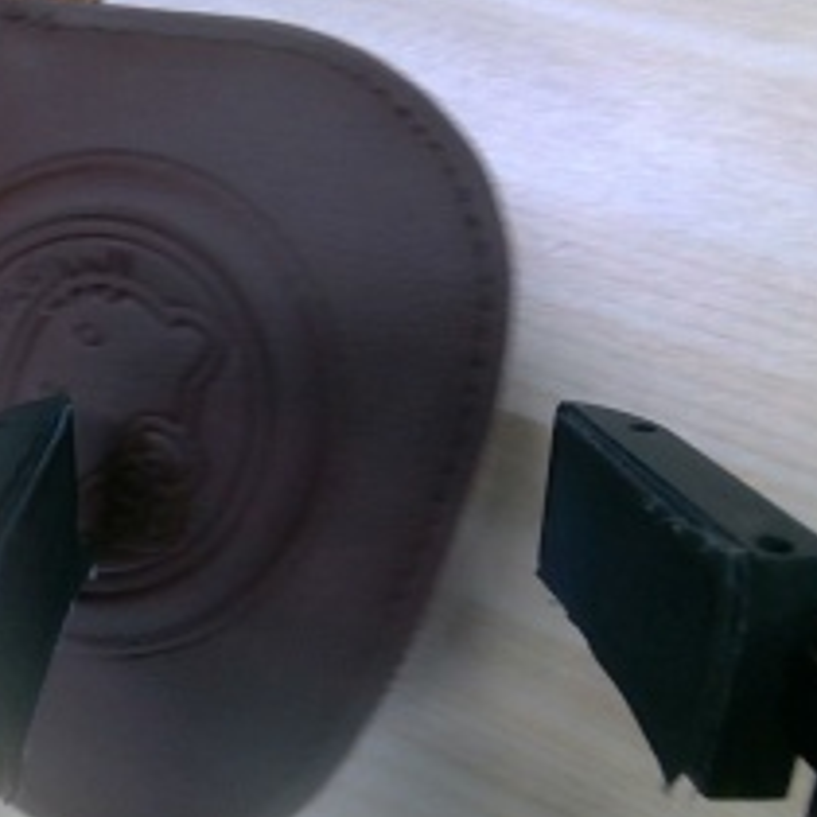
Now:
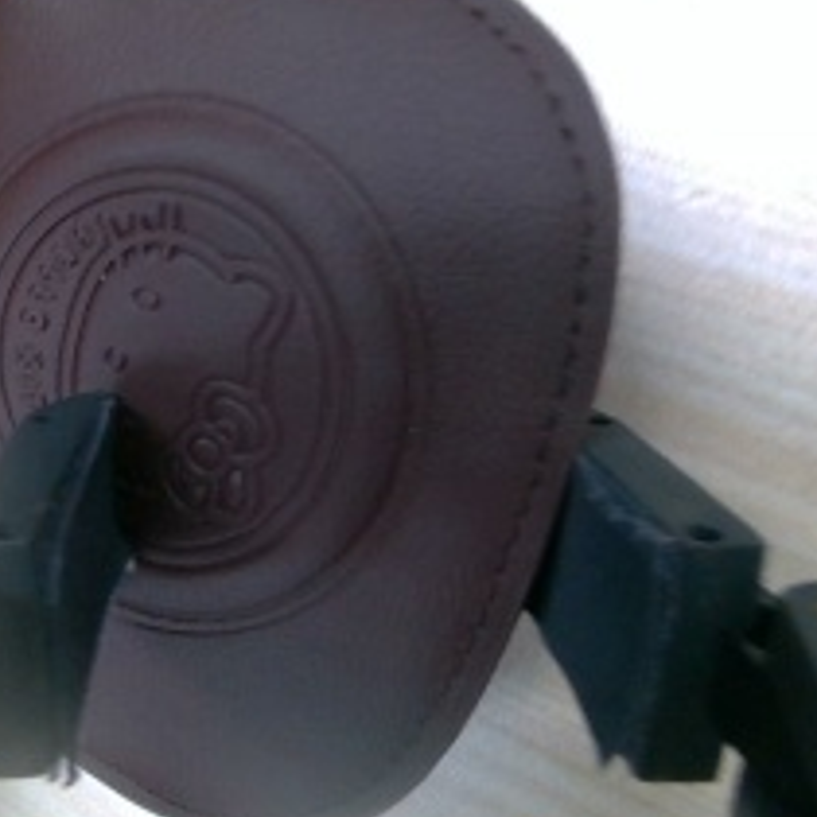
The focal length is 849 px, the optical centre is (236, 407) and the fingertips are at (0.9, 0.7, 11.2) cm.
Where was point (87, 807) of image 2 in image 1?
out of view
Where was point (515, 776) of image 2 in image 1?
[416, 778]
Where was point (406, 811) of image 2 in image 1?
out of view
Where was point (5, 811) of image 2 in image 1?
out of view
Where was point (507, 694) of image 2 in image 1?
[406, 702]
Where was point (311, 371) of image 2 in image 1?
[238, 413]
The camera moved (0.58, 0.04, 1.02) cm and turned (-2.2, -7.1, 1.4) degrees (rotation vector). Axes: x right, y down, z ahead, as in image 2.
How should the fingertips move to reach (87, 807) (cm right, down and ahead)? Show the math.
Same point in image 1: out of view, so can't triangulate
Depth: about 14.7 cm
Right of the camera = (x - centre x) * depth / focal length = (87 - 236) * 14.7 / 849 = -2.6 cm
Down from the camera = (y - centre y) * depth / focal length = (807 - 407) * 14.7 / 849 = 6.9 cm
Offset = (right, down, depth) - fingertips = (-2.6, 6.9, 14.7) - (0.9, 0.7, 11.2) = (-3.5, 6.2, 3.5) cm
Between the fingers? no
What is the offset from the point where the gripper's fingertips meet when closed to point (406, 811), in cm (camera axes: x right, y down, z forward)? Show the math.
Same point in image 1: out of view, so can't triangulate
Depth: about 12.6 cm
Right of the camera = (x - centre x) * depth / focal length = (406 - 236) * 12.6 / 849 = 2.5 cm
Down from the camera = (y - centre y) * depth / focal length = (811 - 407) * 12.6 / 849 = 6.0 cm
Offset = (right, down, depth) - fingertips = (2.5, 6.0, 12.6) - (0.9, 0.7, 11.2) = (1.6, 5.3, 1.4) cm
Between the fingers? no
